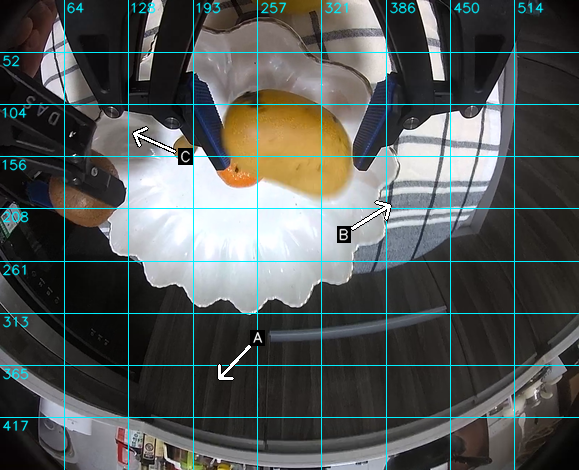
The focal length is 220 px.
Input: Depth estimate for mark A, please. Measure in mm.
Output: Approximately 501 mm
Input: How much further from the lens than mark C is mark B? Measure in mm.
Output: Approximately 81 mm
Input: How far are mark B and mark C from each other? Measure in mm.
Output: Approximately 290 mm
